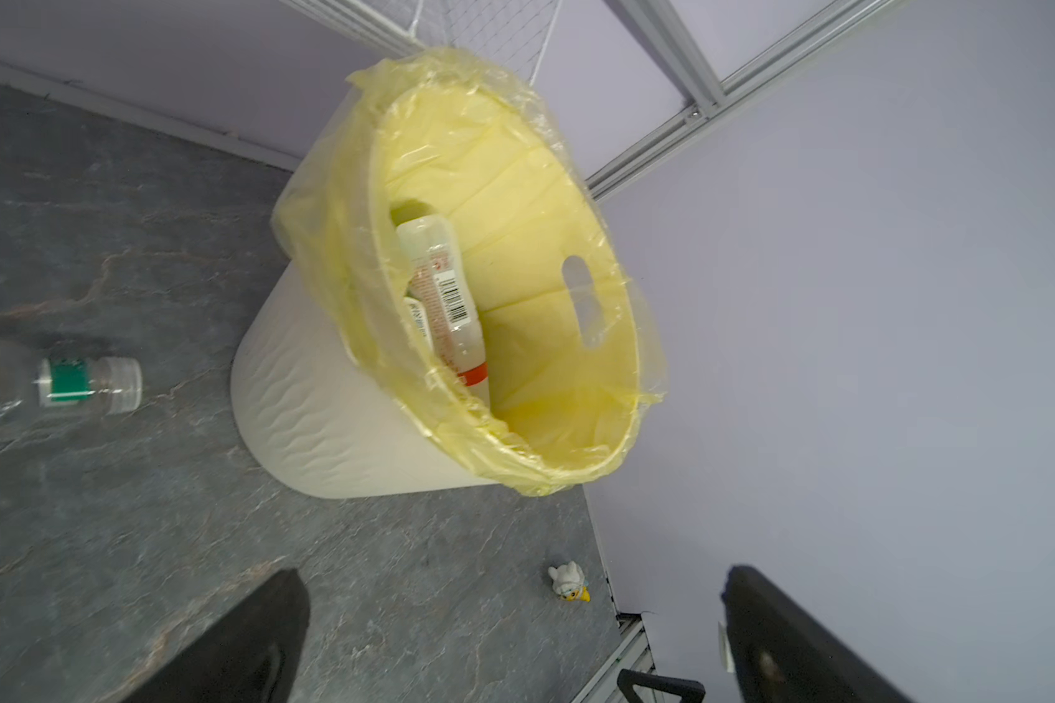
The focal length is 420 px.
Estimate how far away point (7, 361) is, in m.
0.303
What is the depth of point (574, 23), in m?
0.473
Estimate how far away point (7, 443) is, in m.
0.292
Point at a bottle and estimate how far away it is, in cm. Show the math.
Position in the image: (20, 386)
Edge pixels: (21, 345), (21, 428)
Span in the image = 428 - 345 = 83 px
Actual span ≈ 5.7 cm
Depth = focal length × actual span / span in the image = 420 × 5.7 / 83 = 28.8 cm
